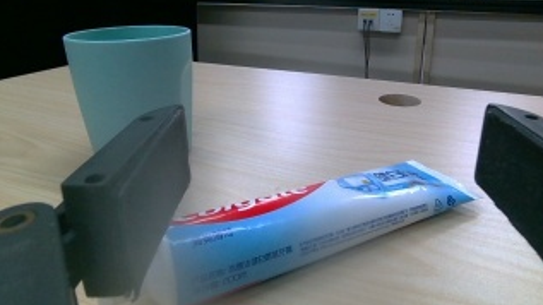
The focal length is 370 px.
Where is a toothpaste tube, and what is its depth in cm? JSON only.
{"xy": [232, 245], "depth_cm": 15.8}
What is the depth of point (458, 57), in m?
1.388
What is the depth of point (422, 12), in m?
1.376
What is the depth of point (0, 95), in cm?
46.9
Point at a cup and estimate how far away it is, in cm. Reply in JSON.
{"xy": [129, 60], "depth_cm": 23.7}
